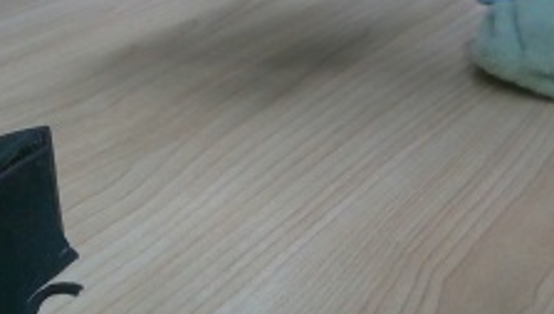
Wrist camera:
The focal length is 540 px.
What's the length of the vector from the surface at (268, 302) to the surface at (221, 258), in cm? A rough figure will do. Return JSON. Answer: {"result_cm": 2}
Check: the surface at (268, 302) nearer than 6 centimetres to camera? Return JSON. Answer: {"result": false}
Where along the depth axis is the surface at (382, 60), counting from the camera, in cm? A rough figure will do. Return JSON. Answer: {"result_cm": 27}
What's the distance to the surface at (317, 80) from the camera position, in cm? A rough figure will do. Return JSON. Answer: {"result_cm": 26}
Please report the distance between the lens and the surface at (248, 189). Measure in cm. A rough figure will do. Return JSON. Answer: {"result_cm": 20}
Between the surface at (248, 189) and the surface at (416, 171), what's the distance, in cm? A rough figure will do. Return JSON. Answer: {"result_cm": 6}
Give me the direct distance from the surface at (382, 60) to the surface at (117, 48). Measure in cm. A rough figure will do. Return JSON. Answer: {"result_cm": 15}
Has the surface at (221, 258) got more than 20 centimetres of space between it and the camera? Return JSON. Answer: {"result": false}
